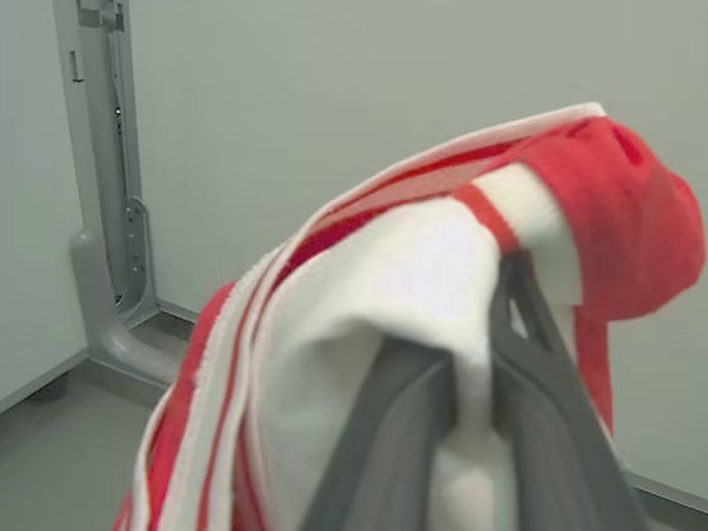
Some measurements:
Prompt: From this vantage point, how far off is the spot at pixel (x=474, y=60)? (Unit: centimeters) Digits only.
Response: 60.6

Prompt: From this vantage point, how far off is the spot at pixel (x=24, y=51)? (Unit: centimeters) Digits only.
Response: 66.4

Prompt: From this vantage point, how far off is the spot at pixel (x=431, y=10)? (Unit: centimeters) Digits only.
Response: 60.6

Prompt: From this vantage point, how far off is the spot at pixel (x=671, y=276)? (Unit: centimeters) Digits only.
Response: 11.4

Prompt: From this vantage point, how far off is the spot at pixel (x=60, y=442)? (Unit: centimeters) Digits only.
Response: 85.8

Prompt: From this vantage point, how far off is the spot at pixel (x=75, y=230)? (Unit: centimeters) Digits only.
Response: 80.0

